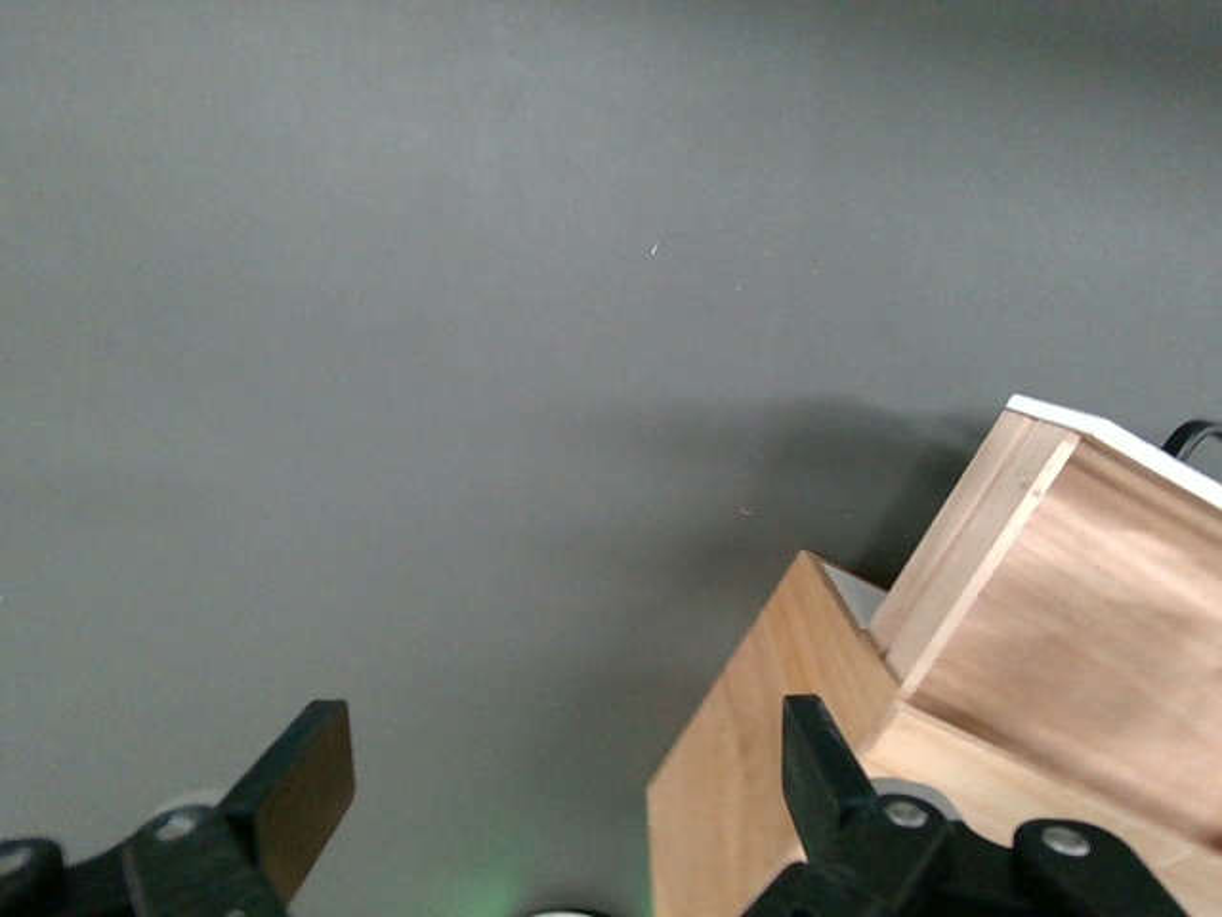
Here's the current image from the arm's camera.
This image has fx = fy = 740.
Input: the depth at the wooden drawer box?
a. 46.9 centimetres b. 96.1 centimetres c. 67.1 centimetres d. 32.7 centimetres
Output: a
